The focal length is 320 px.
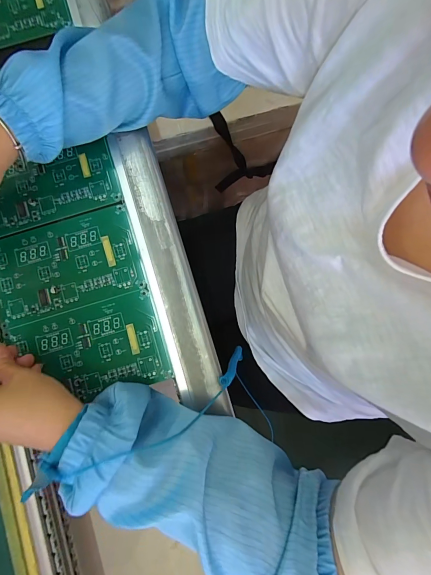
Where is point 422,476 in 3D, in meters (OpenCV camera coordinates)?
(0.141, 0.129, 0.236)

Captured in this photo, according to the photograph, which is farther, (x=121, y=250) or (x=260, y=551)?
(x=121, y=250)

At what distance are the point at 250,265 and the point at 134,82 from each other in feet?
0.914

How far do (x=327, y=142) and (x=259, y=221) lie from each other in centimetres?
21.5

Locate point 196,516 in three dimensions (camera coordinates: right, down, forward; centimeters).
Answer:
(-1.5, 16.8, 23.8)

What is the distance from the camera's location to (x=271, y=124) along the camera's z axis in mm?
652

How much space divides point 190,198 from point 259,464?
2.604 feet

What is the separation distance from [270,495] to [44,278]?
311mm

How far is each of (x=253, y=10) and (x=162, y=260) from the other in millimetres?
237

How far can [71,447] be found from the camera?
0.802ft

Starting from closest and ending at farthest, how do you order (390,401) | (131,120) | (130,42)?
(390,401) → (130,42) → (131,120)

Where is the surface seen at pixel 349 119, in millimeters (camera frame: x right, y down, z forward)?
(101, -129, 248)

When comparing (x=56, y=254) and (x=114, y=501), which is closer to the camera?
(x=114, y=501)

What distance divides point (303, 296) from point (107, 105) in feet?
0.904

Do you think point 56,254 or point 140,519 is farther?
point 56,254

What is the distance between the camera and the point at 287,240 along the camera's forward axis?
0.323 metres

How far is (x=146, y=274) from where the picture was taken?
34.9 centimetres

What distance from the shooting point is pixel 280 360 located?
18.46 inches

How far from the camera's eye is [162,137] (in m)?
0.594

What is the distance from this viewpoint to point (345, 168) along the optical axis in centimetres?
27.4

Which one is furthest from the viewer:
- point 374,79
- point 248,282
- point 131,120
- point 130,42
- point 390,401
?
point 248,282

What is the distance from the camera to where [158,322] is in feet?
1.139

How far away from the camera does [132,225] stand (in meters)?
0.355
